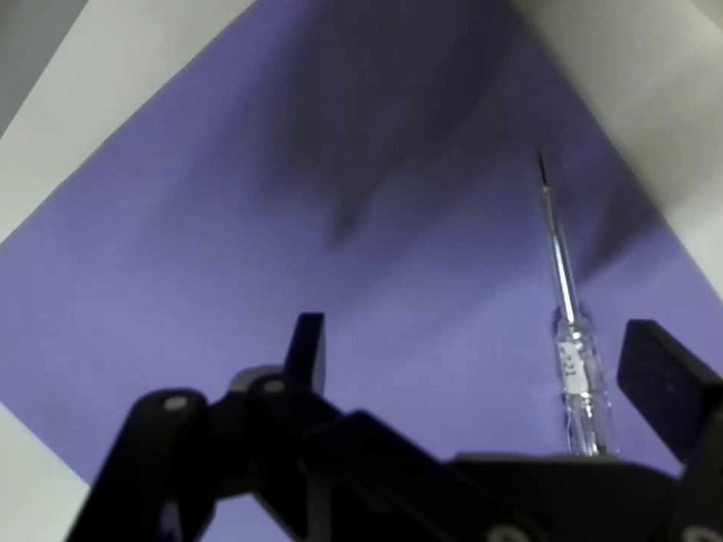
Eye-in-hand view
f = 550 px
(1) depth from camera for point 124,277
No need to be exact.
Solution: 22 cm
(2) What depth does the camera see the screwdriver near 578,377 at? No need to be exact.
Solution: 21 cm
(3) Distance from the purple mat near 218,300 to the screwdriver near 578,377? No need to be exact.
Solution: 14 cm
